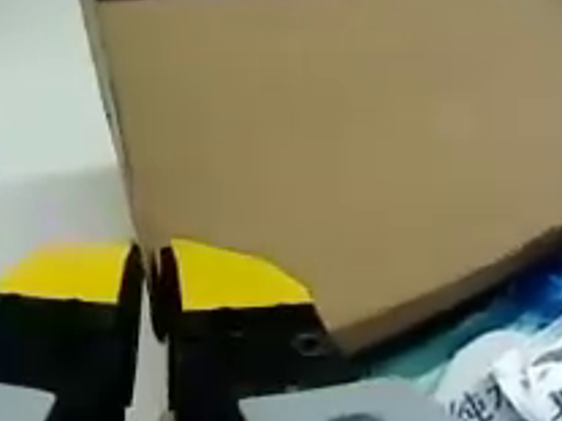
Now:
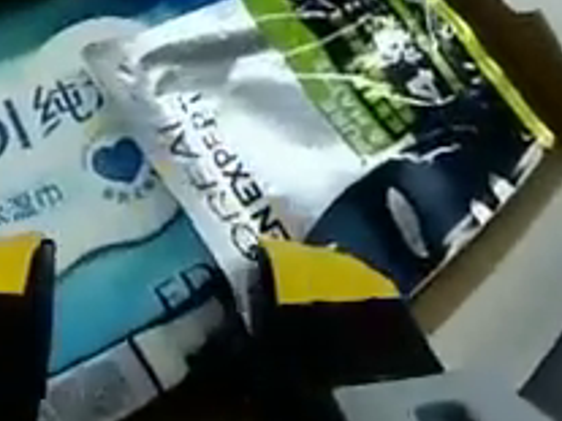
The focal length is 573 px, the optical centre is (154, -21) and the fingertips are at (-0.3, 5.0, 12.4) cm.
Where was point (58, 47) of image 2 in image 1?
[464, 363]
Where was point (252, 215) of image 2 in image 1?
out of view
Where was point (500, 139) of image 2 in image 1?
out of view
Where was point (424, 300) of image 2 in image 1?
out of view
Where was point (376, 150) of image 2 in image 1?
out of view
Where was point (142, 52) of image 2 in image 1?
[531, 362]
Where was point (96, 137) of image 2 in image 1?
out of view
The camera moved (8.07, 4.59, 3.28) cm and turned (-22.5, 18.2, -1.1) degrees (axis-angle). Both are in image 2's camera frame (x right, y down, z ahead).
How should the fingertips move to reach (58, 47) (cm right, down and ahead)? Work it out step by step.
Match in image 1: (464, 363)
Lens distortion: too large to triangulate
Estimated depth ≈ 18.4 cm
Right of the camera = (x - centre x) × depth / focal length = (58 - 154) × 18.4 / 573 = -3.1 cm
Down from the camera = (y - centre y) × depth / focal length = (47 - (-21)) × 18.4 / 573 = 2.2 cm
Offset = (right, down, depth) - fingertips = (-3.1, 2.2, 18.4) - (-0.3, 5.0, 12.4) = (-2.8, -2.8, 6.0) cm
Between the fingers? no
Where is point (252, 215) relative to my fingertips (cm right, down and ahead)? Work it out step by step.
Match in image 1: out of view, so can't triangulate
Estimated depth ≈ 15.1 cm
Right of the camera ≈ 2.8 cm
Down from the camera ≈ 6.7 cm
Offset = (right, down, depth) - fingertips = (2.8, 6.7, 15.1) - (-0.3, 5.0, 12.4) = (3.1, 1.7, 2.7) cm
Between the fingers? no
